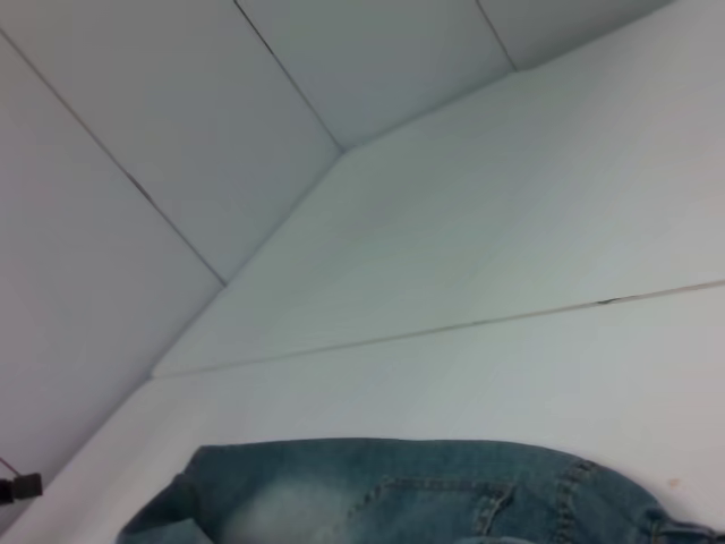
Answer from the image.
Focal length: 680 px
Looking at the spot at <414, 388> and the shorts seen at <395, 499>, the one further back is the spot at <414, 388>.
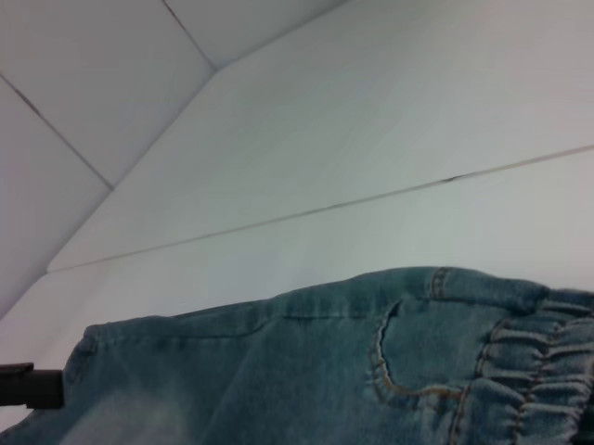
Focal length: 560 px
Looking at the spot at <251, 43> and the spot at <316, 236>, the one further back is the spot at <251, 43>.
